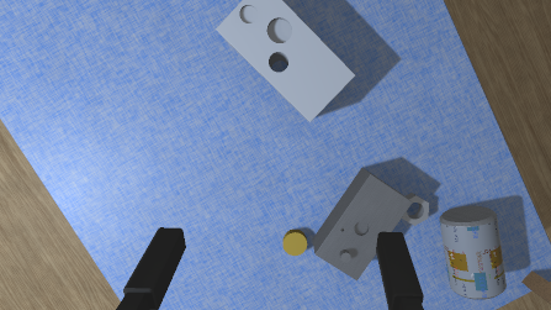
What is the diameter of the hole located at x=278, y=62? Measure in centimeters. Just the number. 2
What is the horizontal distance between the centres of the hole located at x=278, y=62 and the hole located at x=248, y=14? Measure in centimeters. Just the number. 6
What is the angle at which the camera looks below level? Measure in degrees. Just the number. 83
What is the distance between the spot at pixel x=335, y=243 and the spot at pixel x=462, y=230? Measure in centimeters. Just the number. 17
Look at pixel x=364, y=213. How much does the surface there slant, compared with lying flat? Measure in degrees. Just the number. 0
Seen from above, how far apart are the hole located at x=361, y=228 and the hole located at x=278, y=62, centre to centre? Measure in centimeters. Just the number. 23
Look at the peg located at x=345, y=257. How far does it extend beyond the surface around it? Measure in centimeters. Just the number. 1
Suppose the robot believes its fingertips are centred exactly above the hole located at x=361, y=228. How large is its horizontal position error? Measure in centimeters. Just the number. 14
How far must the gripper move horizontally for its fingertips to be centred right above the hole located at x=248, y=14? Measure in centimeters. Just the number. 16
